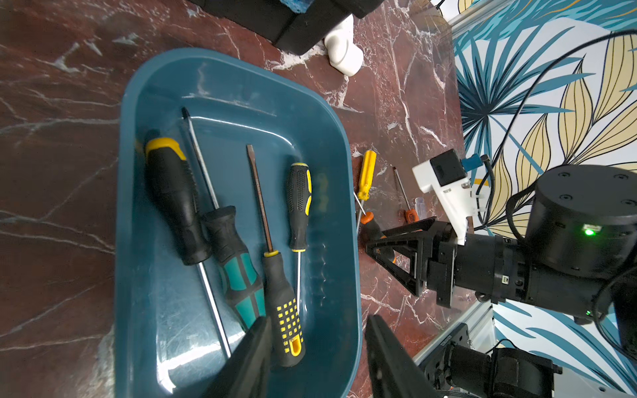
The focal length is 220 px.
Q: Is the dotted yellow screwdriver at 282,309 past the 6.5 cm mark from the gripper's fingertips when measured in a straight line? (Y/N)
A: Y.
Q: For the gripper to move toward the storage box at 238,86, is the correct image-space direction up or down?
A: Up.
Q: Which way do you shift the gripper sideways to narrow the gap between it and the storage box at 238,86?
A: Left.
